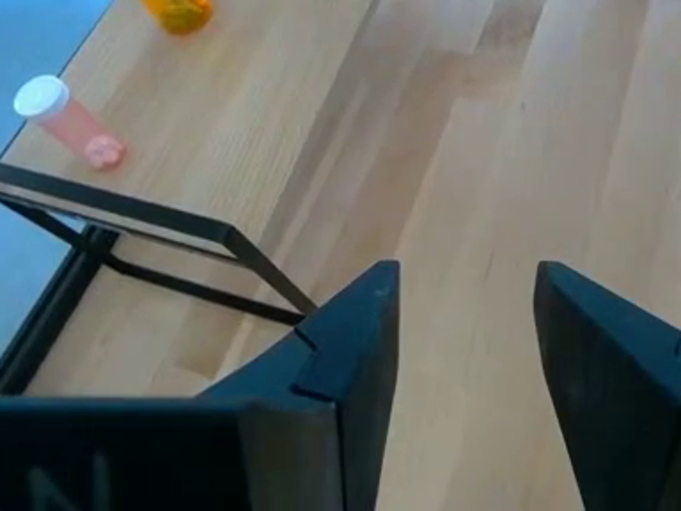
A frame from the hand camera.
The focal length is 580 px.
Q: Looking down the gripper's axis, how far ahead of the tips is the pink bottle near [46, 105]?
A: 19.9 centimeters
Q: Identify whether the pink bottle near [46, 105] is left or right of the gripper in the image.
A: left
